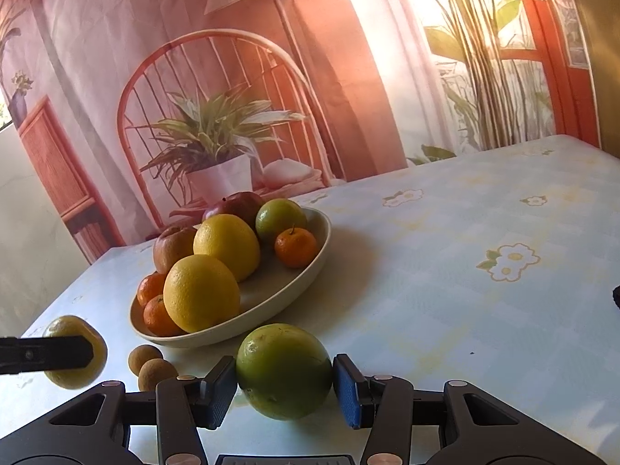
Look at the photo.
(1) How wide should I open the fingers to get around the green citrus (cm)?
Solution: 3.8cm.
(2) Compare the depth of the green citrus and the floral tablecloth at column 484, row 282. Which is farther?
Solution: The floral tablecloth.
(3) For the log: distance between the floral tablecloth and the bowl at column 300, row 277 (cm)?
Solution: 12.0cm.
